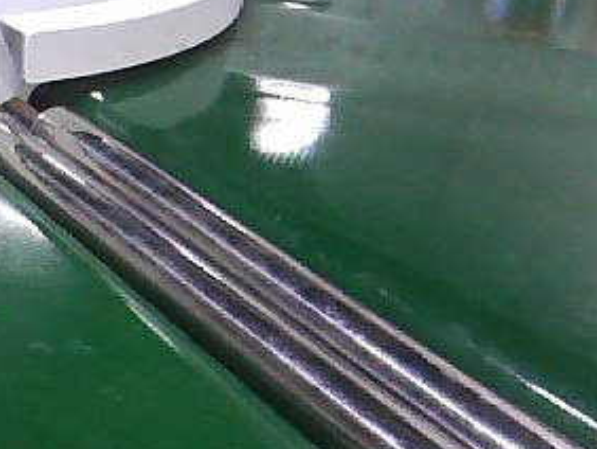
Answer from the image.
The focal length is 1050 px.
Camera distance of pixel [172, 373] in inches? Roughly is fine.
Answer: Looks like 15 inches.
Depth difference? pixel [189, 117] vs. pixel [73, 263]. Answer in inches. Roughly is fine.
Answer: Roughly 7 inches farther from the camera.
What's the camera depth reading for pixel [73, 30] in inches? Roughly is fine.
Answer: Approximately 25 inches.
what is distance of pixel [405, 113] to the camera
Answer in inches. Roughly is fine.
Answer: Its depth is about 27 inches.
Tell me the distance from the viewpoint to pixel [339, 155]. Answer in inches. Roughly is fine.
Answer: The depth is 24 inches.
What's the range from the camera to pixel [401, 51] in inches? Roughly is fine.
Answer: The depth is 31 inches.
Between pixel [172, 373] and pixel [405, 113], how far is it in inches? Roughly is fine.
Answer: That's roughly 13 inches.
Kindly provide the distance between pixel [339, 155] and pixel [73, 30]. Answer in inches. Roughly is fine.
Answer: Around 7 inches, point to point.
